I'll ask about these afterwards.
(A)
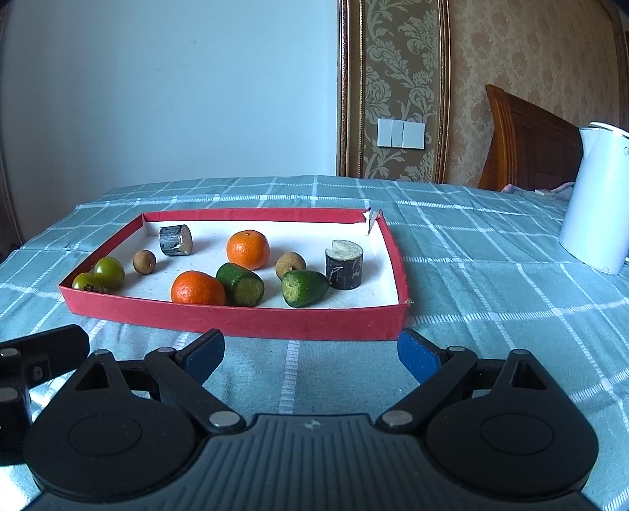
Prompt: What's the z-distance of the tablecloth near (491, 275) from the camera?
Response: 0.292 m from the camera.

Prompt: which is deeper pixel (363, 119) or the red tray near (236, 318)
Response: Looks like pixel (363, 119).

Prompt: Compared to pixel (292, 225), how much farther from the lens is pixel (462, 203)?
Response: Pixel (462, 203) is farther by 0.151 m.

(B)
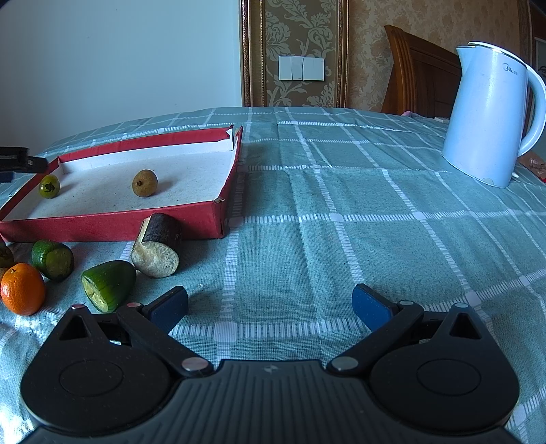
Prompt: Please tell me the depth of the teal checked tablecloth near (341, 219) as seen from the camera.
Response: Estimated at 0.222 m.

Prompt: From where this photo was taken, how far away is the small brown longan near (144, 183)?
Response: 0.241 m, roughly.

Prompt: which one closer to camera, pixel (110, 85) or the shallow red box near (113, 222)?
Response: The shallow red box near (113, 222) sits closer.

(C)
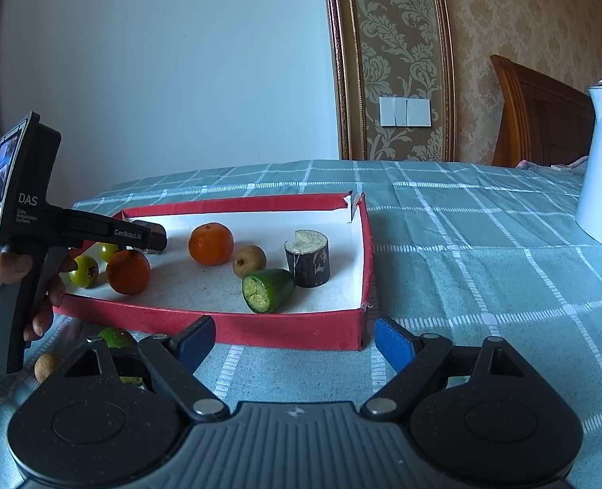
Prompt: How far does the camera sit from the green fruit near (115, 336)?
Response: 0.156 m or so.

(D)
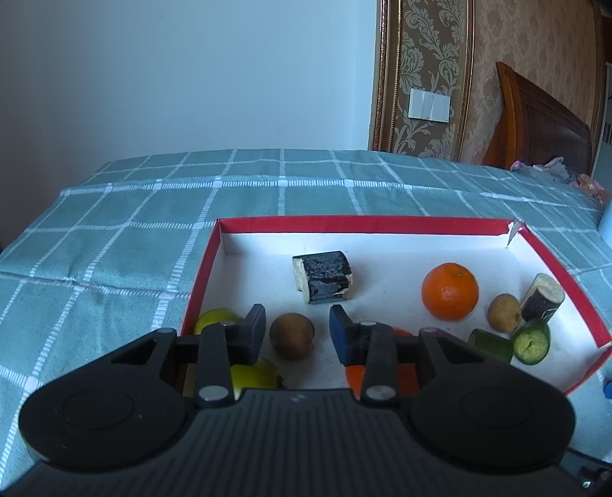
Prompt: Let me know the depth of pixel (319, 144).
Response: Estimated at 0.788 m.

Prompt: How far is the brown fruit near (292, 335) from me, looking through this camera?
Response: It's about 0.154 m away.

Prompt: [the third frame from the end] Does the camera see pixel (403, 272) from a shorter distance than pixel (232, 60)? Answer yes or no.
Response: yes

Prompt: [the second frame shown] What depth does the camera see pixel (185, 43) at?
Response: I'd estimate 0.669 m.

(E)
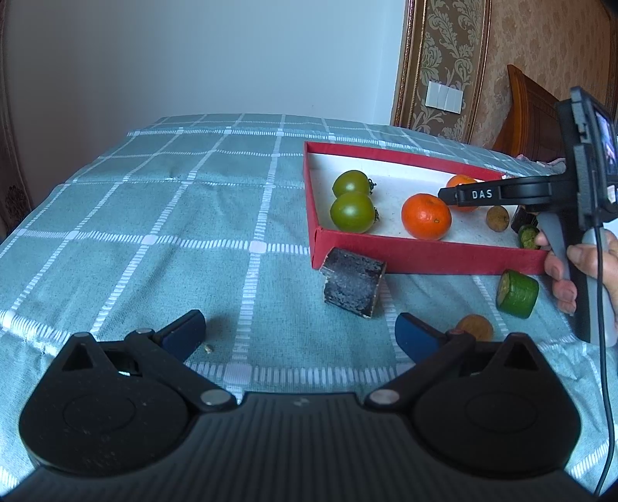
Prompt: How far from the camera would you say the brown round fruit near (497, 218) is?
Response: It's roughly 0.260 m from the lens.

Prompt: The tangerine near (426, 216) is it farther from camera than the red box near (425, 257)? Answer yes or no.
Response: yes

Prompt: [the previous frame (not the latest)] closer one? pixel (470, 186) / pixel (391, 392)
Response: Pixel (391, 392) is closer to the camera.

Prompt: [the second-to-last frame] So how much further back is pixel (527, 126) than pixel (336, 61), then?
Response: Pixel (527, 126) is 0.164 m farther back.

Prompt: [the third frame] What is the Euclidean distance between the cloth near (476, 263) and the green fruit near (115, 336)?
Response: ~0.302 m

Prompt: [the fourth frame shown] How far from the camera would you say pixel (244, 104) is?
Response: Roughly 0.665 m from the viewpoint.

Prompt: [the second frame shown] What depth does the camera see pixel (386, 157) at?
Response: Around 0.342 m.

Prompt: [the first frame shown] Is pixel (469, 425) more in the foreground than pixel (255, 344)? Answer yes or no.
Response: yes

